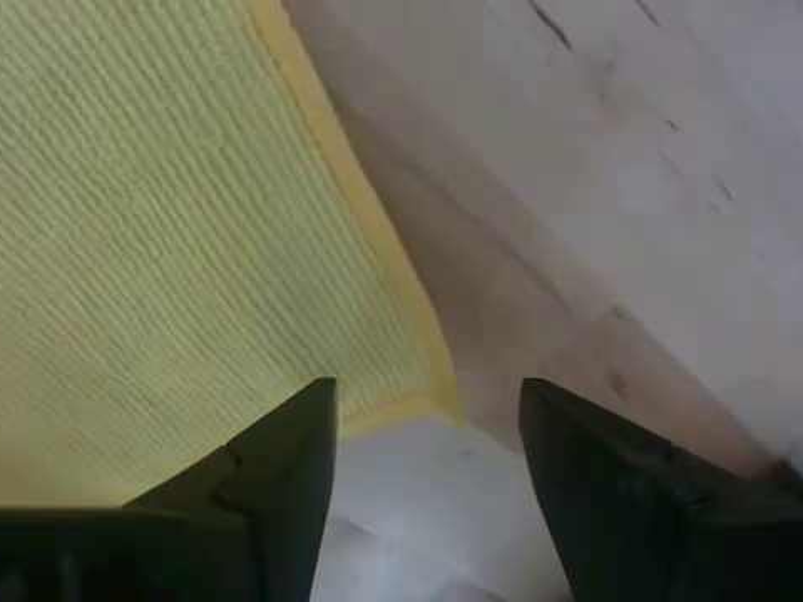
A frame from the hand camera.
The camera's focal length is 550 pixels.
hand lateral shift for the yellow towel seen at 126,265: 6cm to the left
